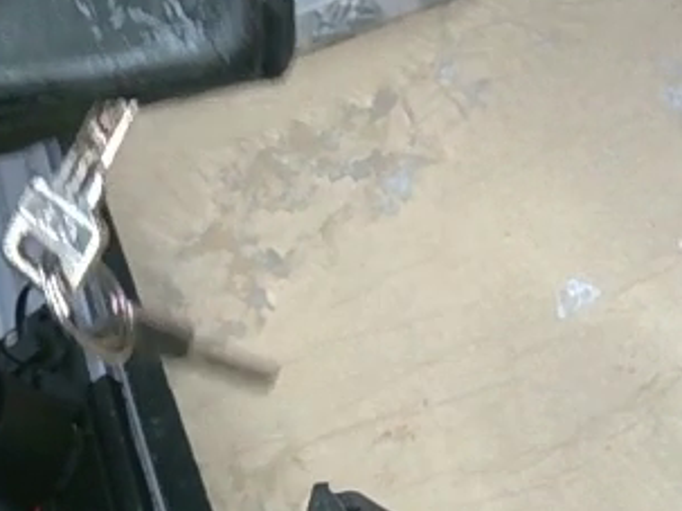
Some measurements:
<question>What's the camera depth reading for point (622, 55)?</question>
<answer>The camera is separated from point (622, 55) by 0.451 m.</answer>
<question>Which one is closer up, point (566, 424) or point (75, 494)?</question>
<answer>Checking point (566, 424) against point (75, 494), the one with less depth is point (566, 424).</answer>
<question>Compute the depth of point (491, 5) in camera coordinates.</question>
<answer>From the viewpoint of this photo, point (491, 5) is 0.505 m away.</answer>
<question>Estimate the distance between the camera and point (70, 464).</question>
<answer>The scene depth at point (70, 464) is 0.472 m.</answer>
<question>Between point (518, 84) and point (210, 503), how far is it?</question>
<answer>distance from point (210, 503) to point (518, 84) is roughly 0.236 m</answer>
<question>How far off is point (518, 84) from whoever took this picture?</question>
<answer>The z-distance from the camera to point (518, 84) is 0.471 m.</answer>
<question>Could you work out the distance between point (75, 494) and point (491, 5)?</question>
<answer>The distance of point (75, 494) from point (491, 5) is about 0.315 m.</answer>
